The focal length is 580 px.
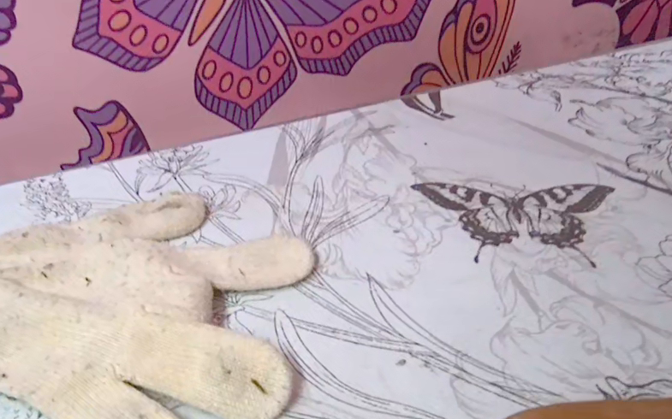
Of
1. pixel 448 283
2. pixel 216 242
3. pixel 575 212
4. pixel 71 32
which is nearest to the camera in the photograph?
pixel 448 283

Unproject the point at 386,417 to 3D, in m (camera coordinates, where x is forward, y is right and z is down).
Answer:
(0.202, 0.016, 0.068)

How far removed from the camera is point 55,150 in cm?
41.8

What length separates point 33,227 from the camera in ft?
0.893

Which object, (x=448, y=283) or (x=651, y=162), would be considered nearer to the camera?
(x=448, y=283)

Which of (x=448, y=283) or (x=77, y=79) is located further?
(x=77, y=79)

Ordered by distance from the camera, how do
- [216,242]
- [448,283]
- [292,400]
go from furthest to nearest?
[216,242] > [448,283] > [292,400]

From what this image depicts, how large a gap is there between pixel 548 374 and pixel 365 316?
0.067m

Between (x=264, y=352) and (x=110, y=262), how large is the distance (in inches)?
3.73

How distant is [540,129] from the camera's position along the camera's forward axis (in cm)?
37.6

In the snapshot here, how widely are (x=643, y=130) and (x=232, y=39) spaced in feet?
0.859

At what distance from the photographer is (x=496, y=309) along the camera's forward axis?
25.0 cm

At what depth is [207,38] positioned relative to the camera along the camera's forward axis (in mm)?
429

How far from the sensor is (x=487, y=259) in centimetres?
27.6

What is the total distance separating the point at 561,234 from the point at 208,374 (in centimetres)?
17.6

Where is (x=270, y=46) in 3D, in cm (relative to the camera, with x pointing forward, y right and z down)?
(45.2, -5.4, -11.2)

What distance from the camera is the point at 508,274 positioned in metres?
0.268

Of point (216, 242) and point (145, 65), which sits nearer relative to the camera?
point (216, 242)

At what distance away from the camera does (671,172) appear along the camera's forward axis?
0.336 meters

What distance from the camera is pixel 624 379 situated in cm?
22.2

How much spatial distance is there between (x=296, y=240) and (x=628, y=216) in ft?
0.498

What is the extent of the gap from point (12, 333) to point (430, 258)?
0.185 meters

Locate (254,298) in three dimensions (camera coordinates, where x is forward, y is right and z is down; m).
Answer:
(0.250, -0.037, 0.036)
